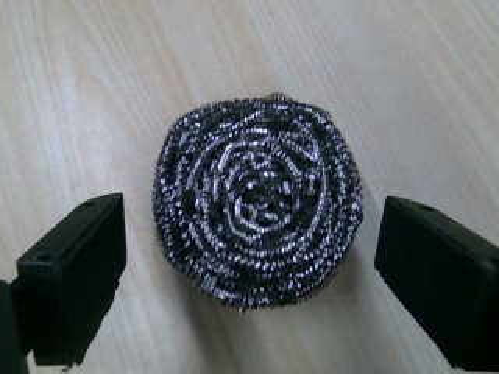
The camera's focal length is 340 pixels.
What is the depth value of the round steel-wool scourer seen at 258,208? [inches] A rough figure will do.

about 3 in

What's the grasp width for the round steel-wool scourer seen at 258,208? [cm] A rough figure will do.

about 5 cm

